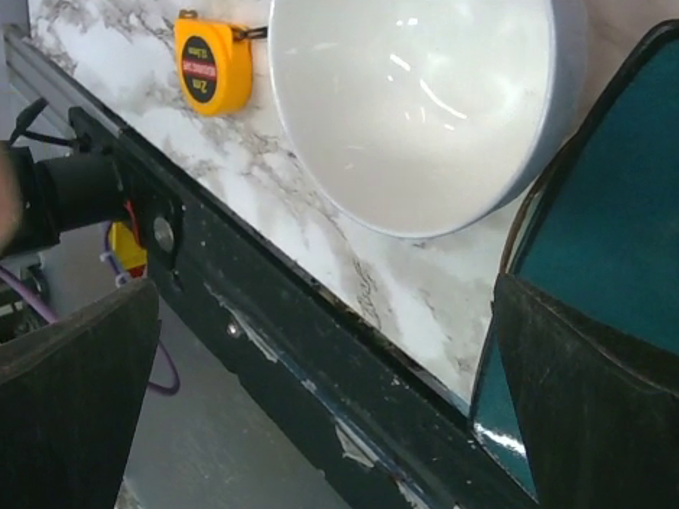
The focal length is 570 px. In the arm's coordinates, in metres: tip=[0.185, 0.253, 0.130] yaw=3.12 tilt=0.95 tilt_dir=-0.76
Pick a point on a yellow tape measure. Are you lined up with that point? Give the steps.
Yellow tape measure: at (214, 49)
Going straight down, the gripper lands at: (440, 241)
Offset right in the picture: about -0.193 m
Offset up in the picture: about 0.059 m
Picture right, in the arm's axes = (cos(yaw), sin(yaw)) = (cos(3.12), sin(3.12)) = (-1.000, 0.022)
Picture up, in the arm's axes = (-sin(yaw), cos(yaw)) = (-0.022, -1.000)
Move = offset right * picture right + offset up * picture up = -0.193 * (-1.000, 0.022) + 0.059 * (-0.022, -1.000) = (0.192, -0.063) m
Goal = tip + move = (0.185, 0.253) + (0.192, -0.063) = (0.377, 0.190) m
Length of the move = sqrt(0.192^2 + (-0.063)^2) = 0.202 m
Lined up (within 0.02 m)? 0.202 >= 0.02, so no
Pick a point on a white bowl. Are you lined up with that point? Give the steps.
White bowl: at (428, 57)
Going straight down, the gripper lands at: (440, 241)
Offset right in the picture: about -0.049 m
Offset up in the picture: about 0.056 m
Picture right, in the arm's axes = (cos(yaw), sin(yaw)) = (cos(3.12), sin(3.12)) = (-1.000, 0.022)
Picture up, in the arm's axes = (-sin(yaw), cos(yaw)) = (-0.022, -1.000)
Move = offset right * picture right + offset up * picture up = -0.049 * (-1.000, 0.022) + 0.056 * (-0.022, -1.000) = (0.048, -0.057) m
Goal = tip + move = (0.185, 0.253) + (0.048, -0.057) = (0.233, 0.196) m
Length of the move = sqrt(0.048^2 + (-0.057)^2) = 0.075 m
Lined up (within 0.02 m)? 0.075 >= 0.02, so no
